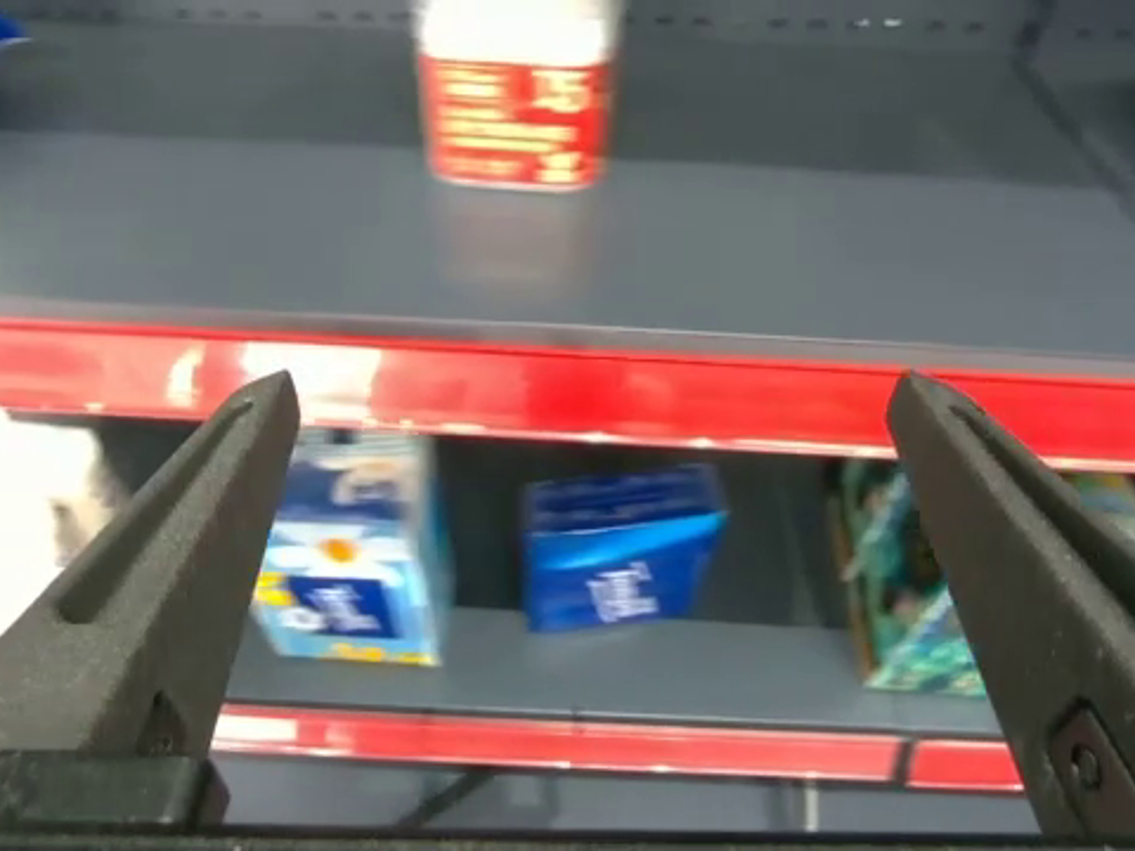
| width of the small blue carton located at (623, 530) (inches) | 5.8 |
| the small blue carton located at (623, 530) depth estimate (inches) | 23.2 |
